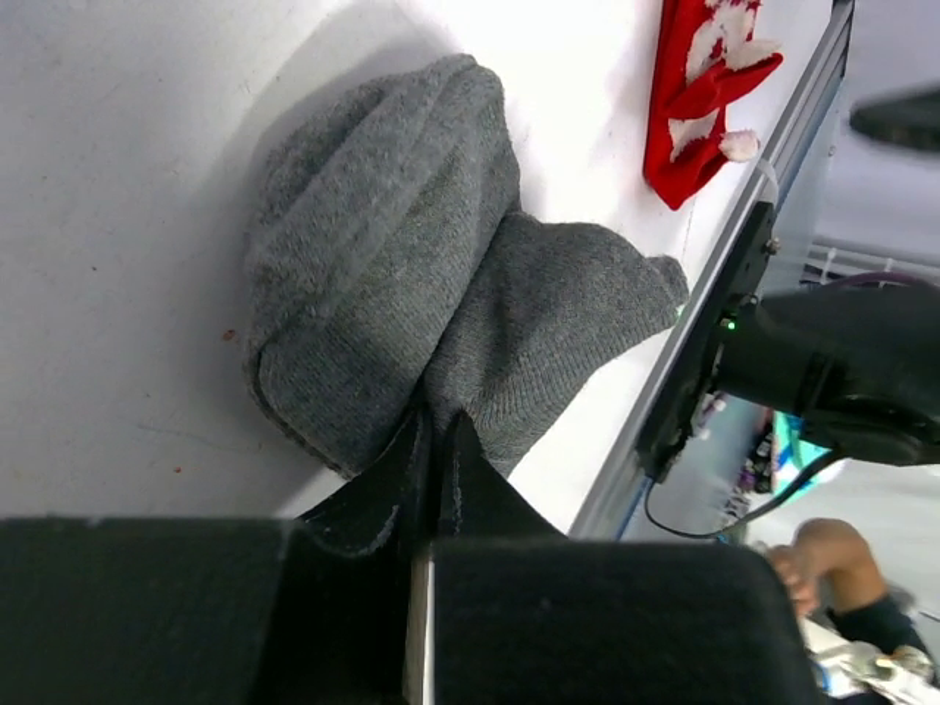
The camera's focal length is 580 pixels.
Prompt: Let me know the length of the grey knitted sock at (387, 197). I need it in centimetres. Tell me briefly.
Response: Measured end to end, the grey knitted sock at (387, 197) is approximately 8.2 cm.

